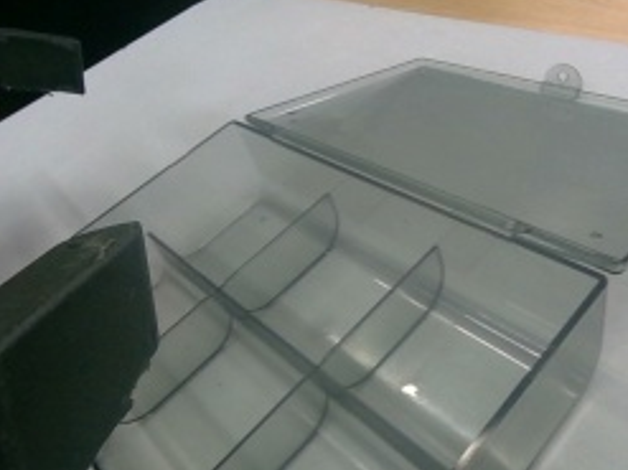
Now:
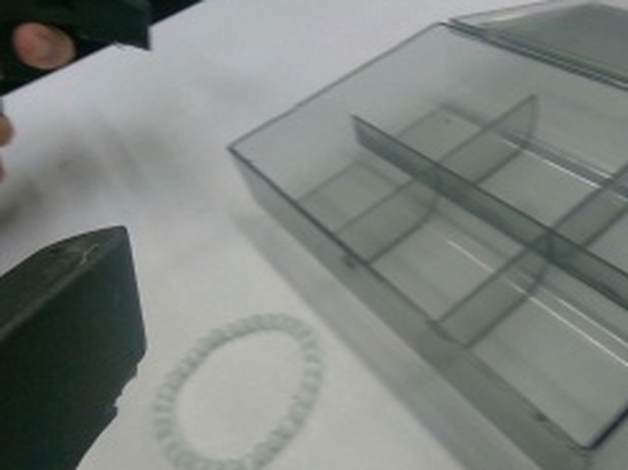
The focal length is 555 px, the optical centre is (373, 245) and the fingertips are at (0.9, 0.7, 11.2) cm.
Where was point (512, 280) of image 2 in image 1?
[302, 411]
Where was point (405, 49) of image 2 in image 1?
[199, 153]
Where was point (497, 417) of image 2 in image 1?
out of view
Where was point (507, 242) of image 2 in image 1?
[293, 371]
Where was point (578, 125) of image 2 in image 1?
[380, 219]
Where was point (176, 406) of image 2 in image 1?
out of view
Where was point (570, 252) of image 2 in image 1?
[352, 379]
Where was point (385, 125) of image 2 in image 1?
[192, 234]
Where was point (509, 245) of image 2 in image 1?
[295, 374]
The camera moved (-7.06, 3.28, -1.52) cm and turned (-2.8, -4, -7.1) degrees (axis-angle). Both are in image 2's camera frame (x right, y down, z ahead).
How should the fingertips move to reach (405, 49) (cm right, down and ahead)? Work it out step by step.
Match in image 1: (199, 153)
Lens distortion: small
Corrected for the turn = (199, 153) rotated by (2.8, 4, 7.1) degrees = (253, 109)
Disparity in x = 253 - 405 = -152 px
Pixels from centre = 253 - 373 = -120 px
Depth = (focal length * move right - pixels from centre * move ahead) / disparity = (555 * (-7.06) - (-120) * (-1.52)) / (-152) = (-3918.3 - 182.4) / (-152) = -4100.7 / (-152) = 27.0 cm
Right of the camera = (x - centre x) * depth / focal length = (405 - 373) * 27.0 / 555 = 1.6 cm
Down from the camera = (y - centre y) * depth / focal length = (49 - 245) * 27.0 / 555 = -9.5 cm
Offset = (right, down, depth) - fingertips = (1.6, -9.5, 27.0) - (0.9, 0.7, 11.2) = (0.7, -10.2, 15.8) cm
Between the fingers? no
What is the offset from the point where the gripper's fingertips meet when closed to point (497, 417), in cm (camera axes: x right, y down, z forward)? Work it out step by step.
Match in image 1: out of view, so can't triangulate
Depth by eye: about 15.5 cm
Right of the camera = (x - centre x) * depth / focal length = (497 - 373) * 15.5 / 555 = 3.5 cm
Down from the camera = (y - centre y) * depth / focal length = (417 - 245) * 15.5 / 555 = 4.8 cm
Offset = (right, down, depth) - fingertips = (3.5, 4.8, 15.5) - (0.9, 0.7, 11.2) = (2.6, 4.1, 4.3) cm
Between the fingers? no
